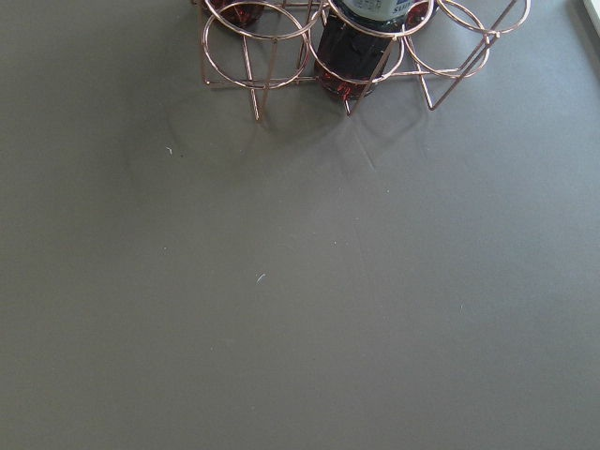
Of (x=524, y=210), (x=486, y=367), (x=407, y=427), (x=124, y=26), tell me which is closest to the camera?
(x=407, y=427)

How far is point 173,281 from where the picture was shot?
1.157 ft

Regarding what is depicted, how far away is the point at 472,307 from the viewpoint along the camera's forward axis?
396 millimetres

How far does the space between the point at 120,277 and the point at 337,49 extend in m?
0.262

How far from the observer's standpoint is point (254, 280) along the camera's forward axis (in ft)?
1.198

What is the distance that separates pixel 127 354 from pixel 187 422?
6.9 centimetres

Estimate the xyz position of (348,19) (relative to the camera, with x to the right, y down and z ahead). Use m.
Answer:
(0.036, -0.156, 0.325)

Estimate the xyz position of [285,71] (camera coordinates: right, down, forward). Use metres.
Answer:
(-0.015, -0.153, 0.427)

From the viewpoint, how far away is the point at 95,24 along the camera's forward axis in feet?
1.320

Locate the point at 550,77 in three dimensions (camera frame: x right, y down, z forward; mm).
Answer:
(283, -170, 491)

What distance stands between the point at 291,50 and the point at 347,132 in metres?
0.102

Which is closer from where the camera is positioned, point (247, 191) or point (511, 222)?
point (247, 191)

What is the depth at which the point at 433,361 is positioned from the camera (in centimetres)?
37.5

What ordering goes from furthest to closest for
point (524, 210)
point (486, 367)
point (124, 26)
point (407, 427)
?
point (524, 210)
point (124, 26)
point (486, 367)
point (407, 427)

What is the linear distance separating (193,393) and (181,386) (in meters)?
0.011

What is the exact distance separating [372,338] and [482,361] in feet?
0.335

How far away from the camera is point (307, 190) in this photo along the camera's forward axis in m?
0.397

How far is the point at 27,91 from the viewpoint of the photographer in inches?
14.67

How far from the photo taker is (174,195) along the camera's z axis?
0.372 metres

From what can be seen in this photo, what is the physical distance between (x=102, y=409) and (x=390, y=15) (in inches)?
14.31

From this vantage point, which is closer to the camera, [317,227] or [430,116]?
[317,227]

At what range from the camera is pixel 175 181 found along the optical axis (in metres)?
0.376
